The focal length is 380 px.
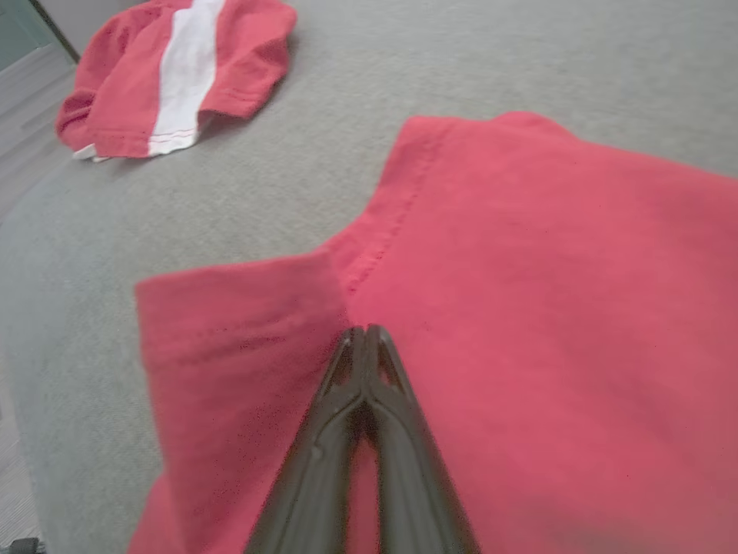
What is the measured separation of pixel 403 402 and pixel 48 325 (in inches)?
8.52

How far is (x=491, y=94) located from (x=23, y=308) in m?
0.285

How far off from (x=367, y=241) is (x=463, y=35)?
0.170 m

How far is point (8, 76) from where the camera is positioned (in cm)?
207.9

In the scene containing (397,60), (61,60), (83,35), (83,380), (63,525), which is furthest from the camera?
(61,60)

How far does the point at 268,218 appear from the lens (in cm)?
17.5

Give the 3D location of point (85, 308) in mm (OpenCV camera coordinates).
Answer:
(-145, 16, 188)

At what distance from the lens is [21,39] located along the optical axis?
7.096 feet

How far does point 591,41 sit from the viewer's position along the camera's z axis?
193 mm

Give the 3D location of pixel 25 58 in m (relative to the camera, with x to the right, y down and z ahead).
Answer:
(-2.067, -1.324, 2.232)

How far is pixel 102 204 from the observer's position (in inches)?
9.45

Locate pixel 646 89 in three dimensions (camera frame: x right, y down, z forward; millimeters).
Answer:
(113, -76, 159)

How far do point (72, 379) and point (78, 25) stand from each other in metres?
2.296

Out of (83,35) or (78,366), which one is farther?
(83,35)

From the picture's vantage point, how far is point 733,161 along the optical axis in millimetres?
125

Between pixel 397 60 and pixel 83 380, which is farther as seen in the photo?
pixel 397 60

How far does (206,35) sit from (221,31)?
11mm

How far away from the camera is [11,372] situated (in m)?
0.188

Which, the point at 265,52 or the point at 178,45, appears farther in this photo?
the point at 178,45

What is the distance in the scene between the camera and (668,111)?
0.484 feet

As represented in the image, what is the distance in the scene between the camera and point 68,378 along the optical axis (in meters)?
0.167

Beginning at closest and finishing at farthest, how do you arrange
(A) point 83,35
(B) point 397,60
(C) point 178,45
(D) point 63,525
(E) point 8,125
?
1. (D) point 63,525
2. (B) point 397,60
3. (C) point 178,45
4. (E) point 8,125
5. (A) point 83,35

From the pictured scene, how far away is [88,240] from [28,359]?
7.5cm
